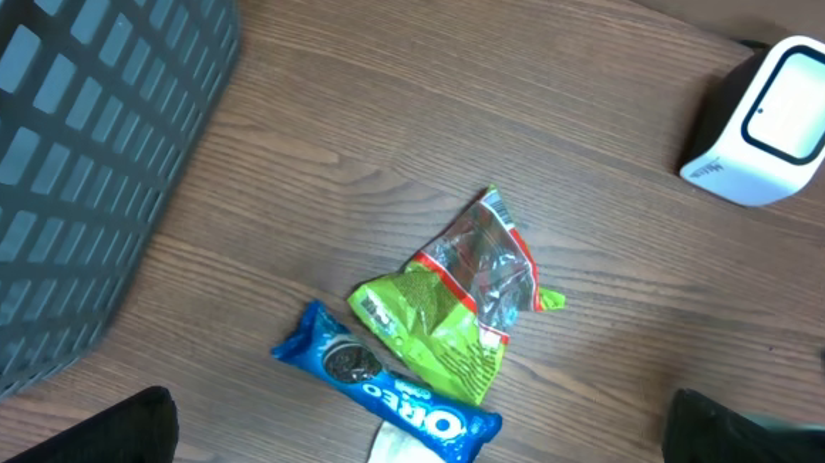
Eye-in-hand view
Query: What's the hand-relative offset to the blue Oreo pack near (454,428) in inches?
Result: About 1.3 in to the right, 8.8 in down and 8.0 in forward.
Query: Does the snack bag near (441,307) appear on the left or right relative to the tool tip?
Result: right
Query: How far forward must the end effector still travel before its fingertips draw level with the snack bag near (441,307) in inches?
Result: I'd say 9.9 in.
